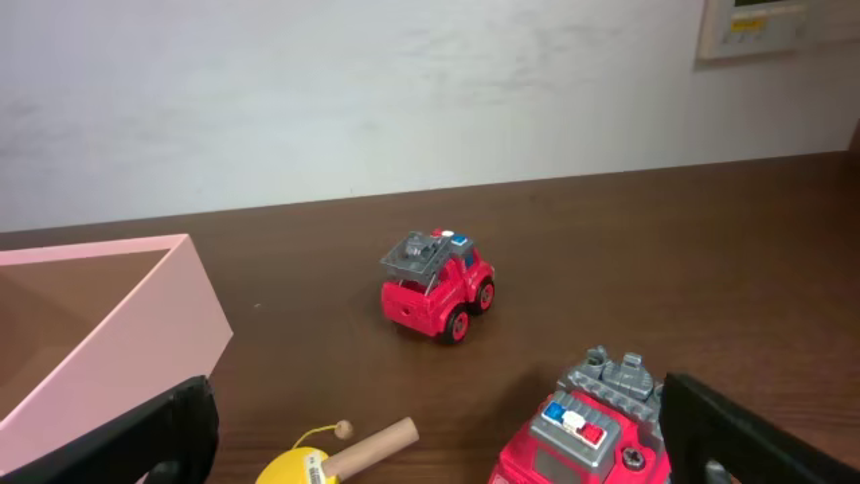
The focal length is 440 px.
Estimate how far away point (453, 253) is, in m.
0.34
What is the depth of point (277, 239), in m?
0.53
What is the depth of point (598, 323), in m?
0.35
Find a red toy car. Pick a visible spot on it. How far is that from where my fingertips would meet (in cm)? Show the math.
Where the fingertips would meet: at (425, 400), depth ≈ 9.5 cm
Red toy car: at (440, 289), depth ≈ 32.6 cm
Ahead = object depth − fingertip depth = 32.6 − 9.5 = 23.1 cm
Right of the fingertips ≈ 1.1 cm
Down from the fingertips ≈ 0.2 cm
Total distance = √(ahead² + right² + down²) = √(23.1² + 1.1² + 0.2²) = 23.1 cm
